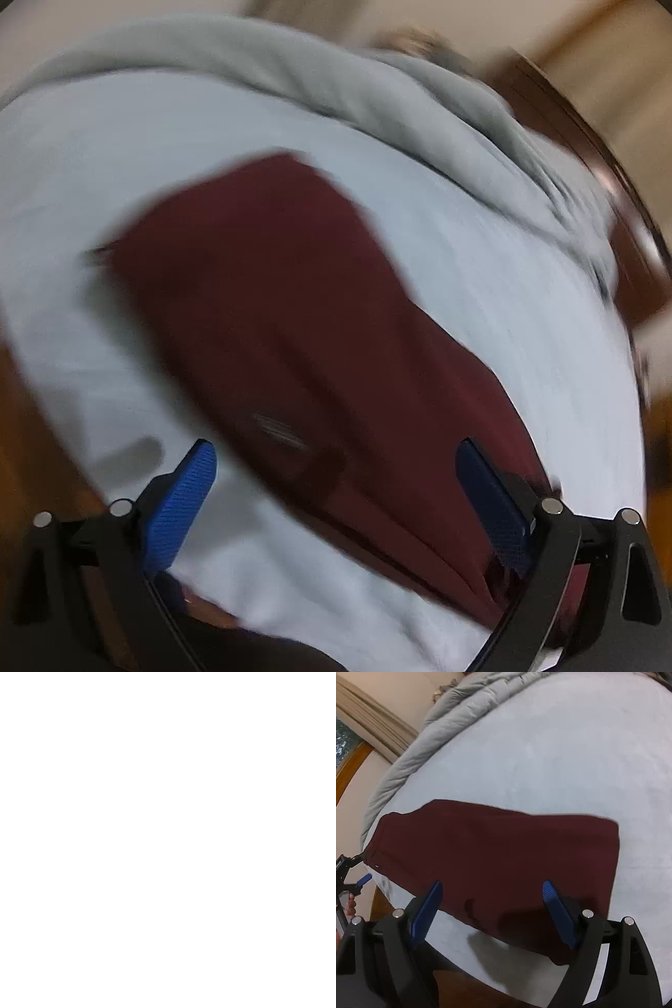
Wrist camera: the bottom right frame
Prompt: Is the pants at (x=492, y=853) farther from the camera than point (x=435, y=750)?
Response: No

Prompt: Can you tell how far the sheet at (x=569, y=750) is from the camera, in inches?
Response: Estimated at 10.4in.

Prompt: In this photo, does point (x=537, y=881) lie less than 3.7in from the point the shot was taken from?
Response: No

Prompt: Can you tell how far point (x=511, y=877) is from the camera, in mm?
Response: Estimated at 182mm.

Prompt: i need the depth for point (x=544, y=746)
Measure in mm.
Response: 303mm, roughly.

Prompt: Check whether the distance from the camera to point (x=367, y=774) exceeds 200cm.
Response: No

